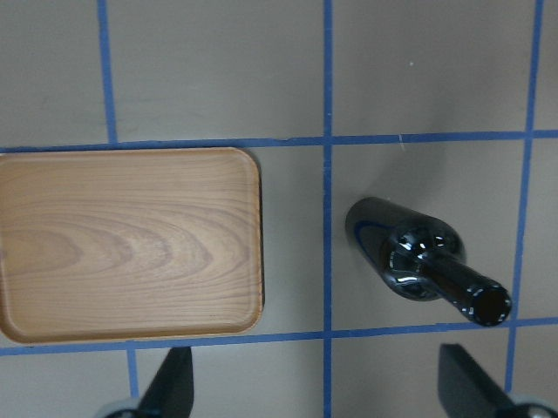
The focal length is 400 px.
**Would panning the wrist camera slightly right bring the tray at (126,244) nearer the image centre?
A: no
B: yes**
A

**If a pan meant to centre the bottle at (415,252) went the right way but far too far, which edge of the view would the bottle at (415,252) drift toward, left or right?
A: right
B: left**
B

